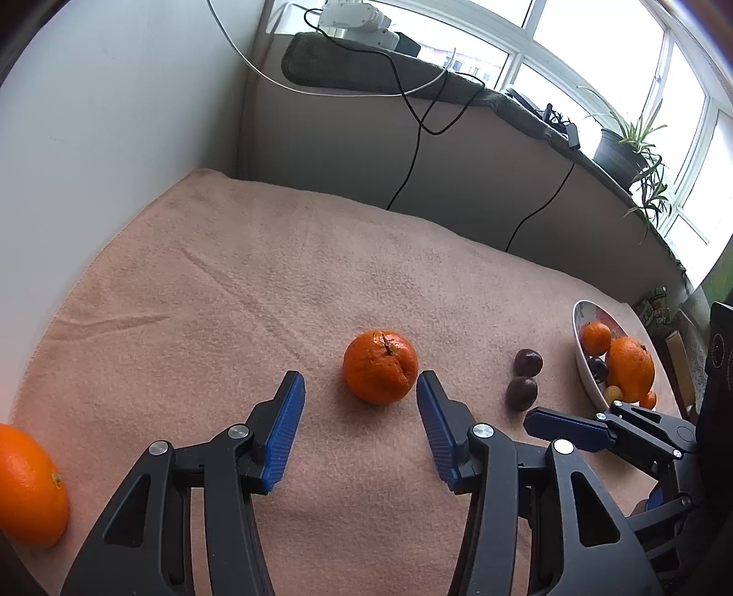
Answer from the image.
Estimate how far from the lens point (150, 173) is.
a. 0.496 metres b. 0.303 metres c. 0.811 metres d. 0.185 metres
d
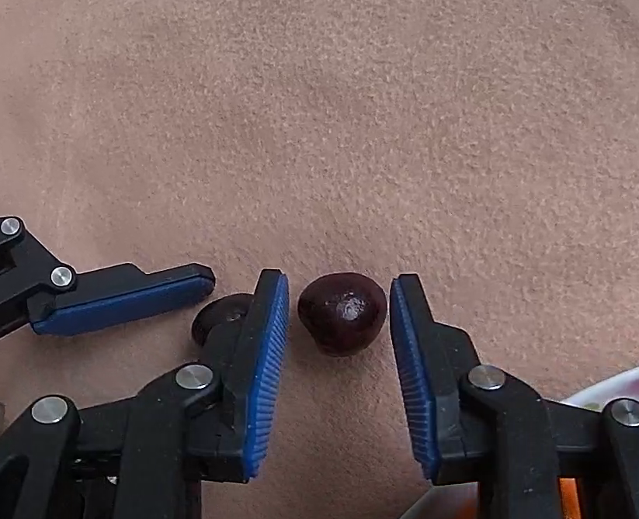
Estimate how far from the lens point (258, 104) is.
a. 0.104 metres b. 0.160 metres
b
